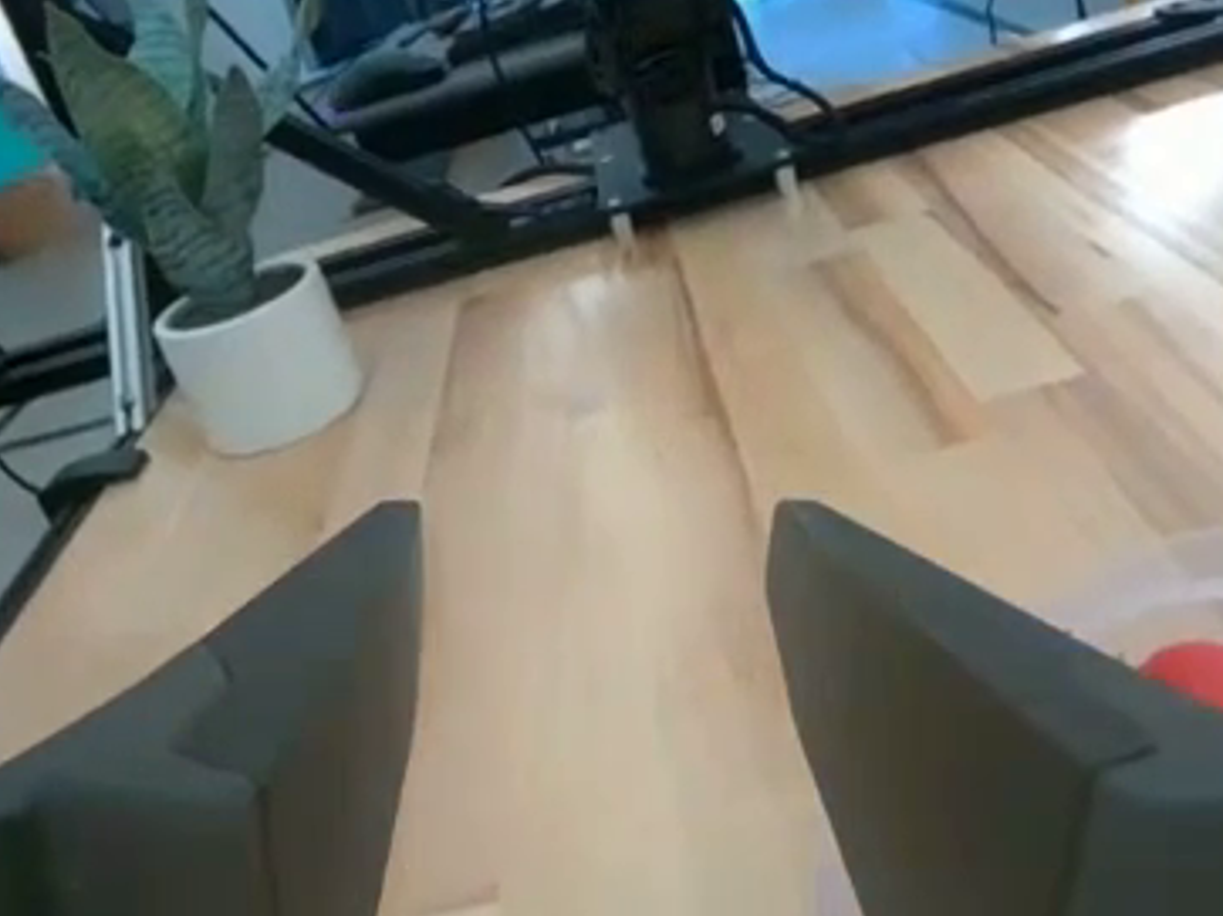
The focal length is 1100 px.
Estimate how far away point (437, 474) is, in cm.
50.0
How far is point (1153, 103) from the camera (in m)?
0.63
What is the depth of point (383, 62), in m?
1.10
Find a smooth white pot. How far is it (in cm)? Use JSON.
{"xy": [265, 370], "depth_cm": 55.9}
